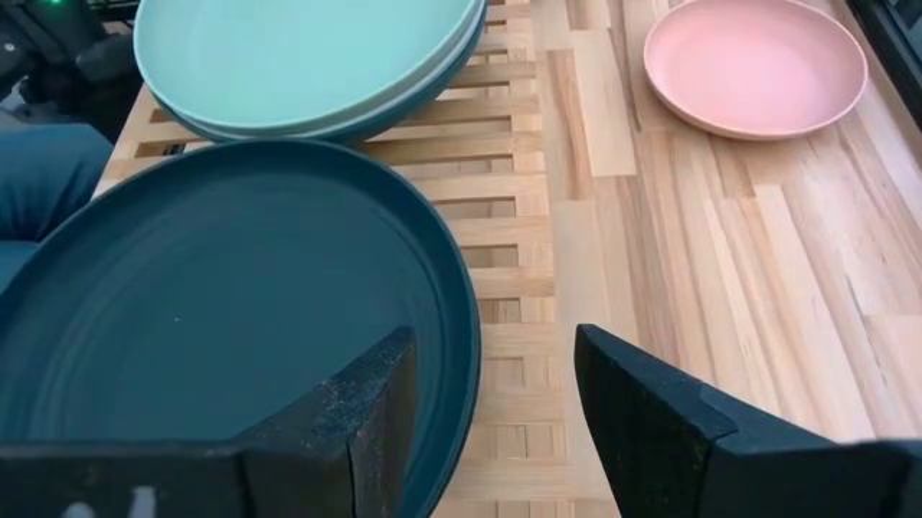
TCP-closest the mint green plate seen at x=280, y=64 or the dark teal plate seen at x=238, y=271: The dark teal plate
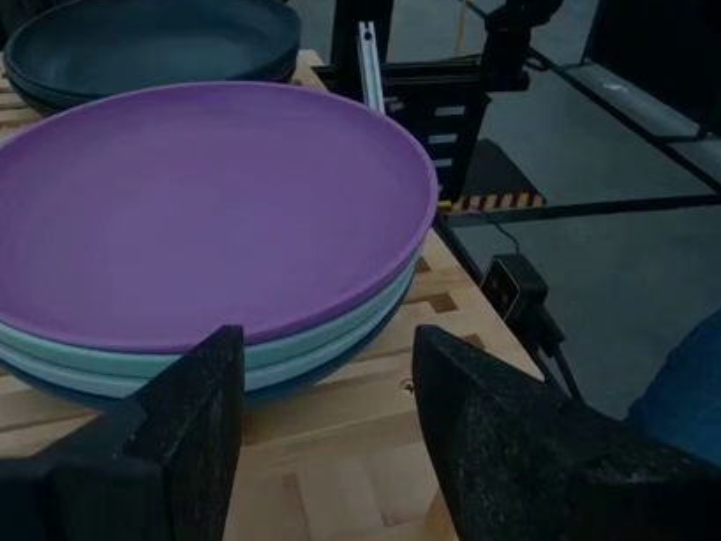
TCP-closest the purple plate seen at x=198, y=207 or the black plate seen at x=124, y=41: The purple plate
